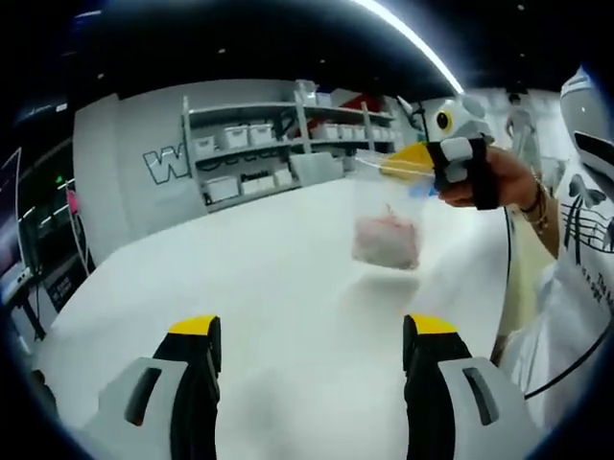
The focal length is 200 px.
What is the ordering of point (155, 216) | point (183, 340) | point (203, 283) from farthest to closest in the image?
1. point (155, 216)
2. point (203, 283)
3. point (183, 340)

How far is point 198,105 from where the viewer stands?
260.7cm

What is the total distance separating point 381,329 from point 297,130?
3.86 metres

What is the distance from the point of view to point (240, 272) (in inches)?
11.93

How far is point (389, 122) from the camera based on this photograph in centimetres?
495.0

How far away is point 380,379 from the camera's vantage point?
0.10 metres

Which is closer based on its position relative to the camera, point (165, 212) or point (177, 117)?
point (165, 212)

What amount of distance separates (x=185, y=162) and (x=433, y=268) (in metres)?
3.69

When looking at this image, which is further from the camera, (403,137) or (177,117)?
(403,137)

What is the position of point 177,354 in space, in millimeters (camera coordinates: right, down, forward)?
(-58, 53, 60)

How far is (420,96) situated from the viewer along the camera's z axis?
4.37 m

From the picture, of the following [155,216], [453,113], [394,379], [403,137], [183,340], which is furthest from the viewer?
[403,137]

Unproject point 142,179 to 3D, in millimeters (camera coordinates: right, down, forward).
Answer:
(-2723, -824, 2344)

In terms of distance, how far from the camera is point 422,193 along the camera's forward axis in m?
0.17

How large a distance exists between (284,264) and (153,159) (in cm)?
353.0

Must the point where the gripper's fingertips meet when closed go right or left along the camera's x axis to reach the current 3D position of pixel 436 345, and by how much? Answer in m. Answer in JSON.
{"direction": "right", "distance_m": 0.059}

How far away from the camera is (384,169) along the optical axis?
17.2 centimetres

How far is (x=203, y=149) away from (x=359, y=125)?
11.941 ft

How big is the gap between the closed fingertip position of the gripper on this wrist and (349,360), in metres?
0.06

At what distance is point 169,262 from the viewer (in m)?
0.40

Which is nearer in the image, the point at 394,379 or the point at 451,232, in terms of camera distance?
the point at 394,379

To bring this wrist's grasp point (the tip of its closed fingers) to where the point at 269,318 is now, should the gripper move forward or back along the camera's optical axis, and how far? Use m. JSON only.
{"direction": "forward", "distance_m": 0.066}

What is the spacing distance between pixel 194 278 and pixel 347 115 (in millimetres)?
4489

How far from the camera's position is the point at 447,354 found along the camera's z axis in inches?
2.33

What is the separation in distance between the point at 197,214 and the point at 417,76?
576.2 centimetres

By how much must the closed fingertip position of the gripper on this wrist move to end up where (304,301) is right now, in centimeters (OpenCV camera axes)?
(-0.5, 2.6, 8.6)

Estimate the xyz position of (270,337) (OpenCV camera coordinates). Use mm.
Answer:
(-38, 97, 163)
